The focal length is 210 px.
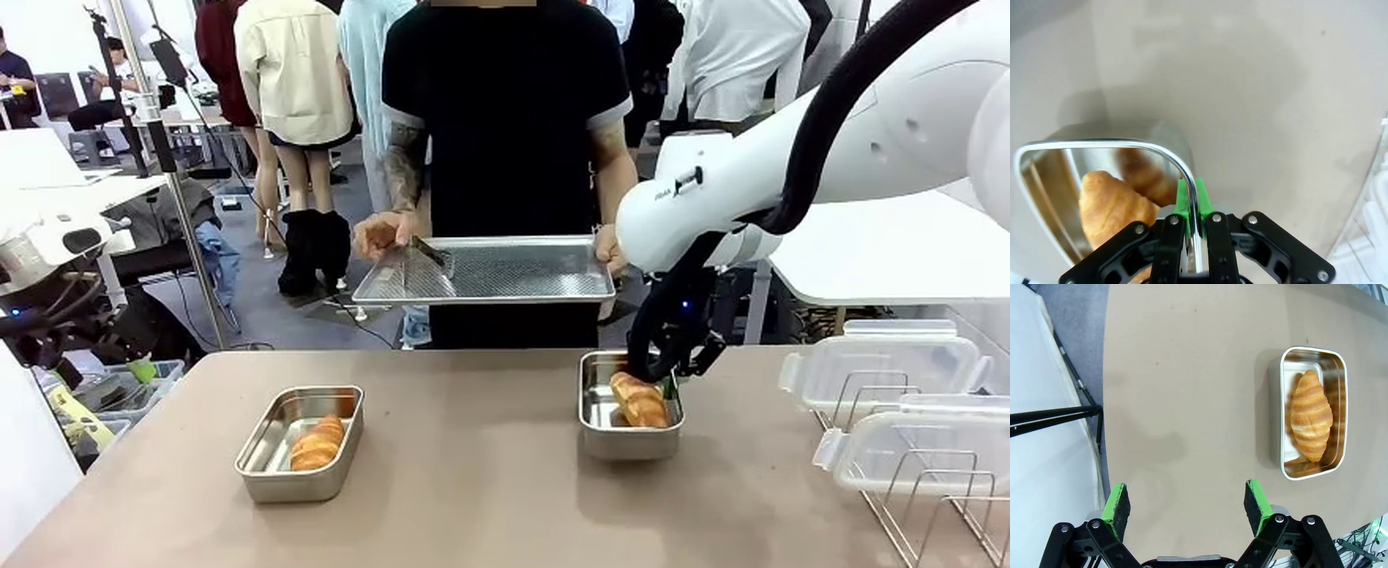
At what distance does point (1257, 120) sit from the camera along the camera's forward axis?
0.171 meters

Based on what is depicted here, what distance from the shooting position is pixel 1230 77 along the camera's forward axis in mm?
155

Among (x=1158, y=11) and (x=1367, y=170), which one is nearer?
(x=1158, y=11)

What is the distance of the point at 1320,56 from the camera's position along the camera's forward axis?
143 millimetres

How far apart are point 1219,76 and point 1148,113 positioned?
6.3cm

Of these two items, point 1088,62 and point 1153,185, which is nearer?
point 1088,62

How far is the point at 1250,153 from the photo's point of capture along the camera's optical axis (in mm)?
185

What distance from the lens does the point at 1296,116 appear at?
168 mm

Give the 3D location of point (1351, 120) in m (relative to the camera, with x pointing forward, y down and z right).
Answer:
(0.168, -0.025, 0.146)

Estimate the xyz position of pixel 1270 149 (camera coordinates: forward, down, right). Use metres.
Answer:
(0.183, 0.004, 0.063)

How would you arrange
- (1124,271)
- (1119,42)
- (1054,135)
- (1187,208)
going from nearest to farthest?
(1124,271) → (1187,208) → (1119,42) → (1054,135)

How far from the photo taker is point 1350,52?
139 mm

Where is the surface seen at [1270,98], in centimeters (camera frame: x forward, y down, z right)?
(16.2, -3.7, 5.7)

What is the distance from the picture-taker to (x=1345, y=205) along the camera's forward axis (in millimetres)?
220

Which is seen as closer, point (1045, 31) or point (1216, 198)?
point (1045, 31)

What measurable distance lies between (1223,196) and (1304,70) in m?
0.137

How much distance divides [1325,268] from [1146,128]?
152mm

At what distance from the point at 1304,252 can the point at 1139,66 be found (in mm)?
157

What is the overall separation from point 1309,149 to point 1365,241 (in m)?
0.232

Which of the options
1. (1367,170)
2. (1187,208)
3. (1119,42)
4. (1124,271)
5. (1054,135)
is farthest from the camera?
(1367,170)

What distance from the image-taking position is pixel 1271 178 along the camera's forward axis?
19.8cm

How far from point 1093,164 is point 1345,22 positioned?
264mm

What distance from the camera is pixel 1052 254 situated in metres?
0.287
